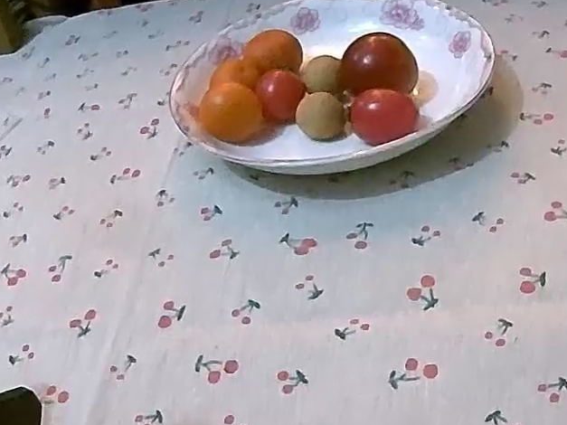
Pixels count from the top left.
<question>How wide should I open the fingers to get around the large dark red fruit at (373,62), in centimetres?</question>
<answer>approximately 3.9cm</answer>
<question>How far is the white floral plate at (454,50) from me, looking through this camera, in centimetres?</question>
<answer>approximately 37.6cm</answer>
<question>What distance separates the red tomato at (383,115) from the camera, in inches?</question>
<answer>approximately 12.8in</answer>
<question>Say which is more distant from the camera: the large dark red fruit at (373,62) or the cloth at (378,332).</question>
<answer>the large dark red fruit</answer>
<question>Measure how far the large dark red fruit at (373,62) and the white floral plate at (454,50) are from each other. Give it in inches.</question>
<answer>approximately 2.5in</answer>
